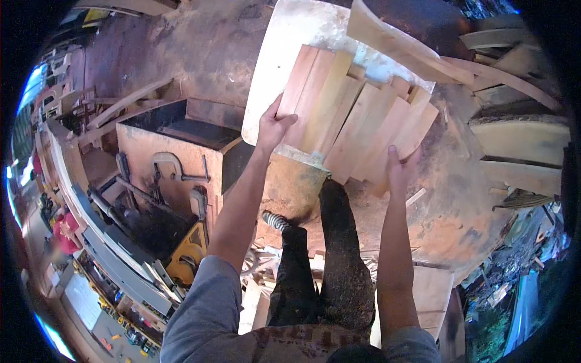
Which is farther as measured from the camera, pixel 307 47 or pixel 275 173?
pixel 275 173

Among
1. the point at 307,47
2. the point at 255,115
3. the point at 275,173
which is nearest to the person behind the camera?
the point at 307,47

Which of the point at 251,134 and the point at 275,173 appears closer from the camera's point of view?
the point at 251,134

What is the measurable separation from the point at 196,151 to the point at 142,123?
594 mm

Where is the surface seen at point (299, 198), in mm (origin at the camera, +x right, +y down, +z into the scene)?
(48, 56, 1221)

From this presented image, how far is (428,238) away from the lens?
1.177 meters

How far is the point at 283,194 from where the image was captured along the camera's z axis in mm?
1234

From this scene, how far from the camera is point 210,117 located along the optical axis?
102.9 centimetres

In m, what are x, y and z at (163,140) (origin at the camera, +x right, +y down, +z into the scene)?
(-0.435, -0.167, 0.502)

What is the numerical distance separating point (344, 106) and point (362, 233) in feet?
3.514

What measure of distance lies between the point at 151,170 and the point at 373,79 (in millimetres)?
871

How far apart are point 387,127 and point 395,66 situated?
0.646ft

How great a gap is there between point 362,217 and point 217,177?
3.285ft

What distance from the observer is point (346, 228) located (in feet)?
2.225

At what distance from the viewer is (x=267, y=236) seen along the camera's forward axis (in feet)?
4.935

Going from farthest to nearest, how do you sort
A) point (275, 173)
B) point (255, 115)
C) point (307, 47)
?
point (275, 173)
point (255, 115)
point (307, 47)

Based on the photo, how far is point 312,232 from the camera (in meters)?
1.404

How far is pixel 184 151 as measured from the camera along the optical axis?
1.648ft

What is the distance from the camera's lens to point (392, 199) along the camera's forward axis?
1.355 ft

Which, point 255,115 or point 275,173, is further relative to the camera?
point 275,173

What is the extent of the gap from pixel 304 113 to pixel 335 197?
1.466 ft

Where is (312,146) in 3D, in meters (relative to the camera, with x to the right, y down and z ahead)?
(0.052, -0.113, 0.473)

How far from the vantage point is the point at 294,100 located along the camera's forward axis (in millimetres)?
420
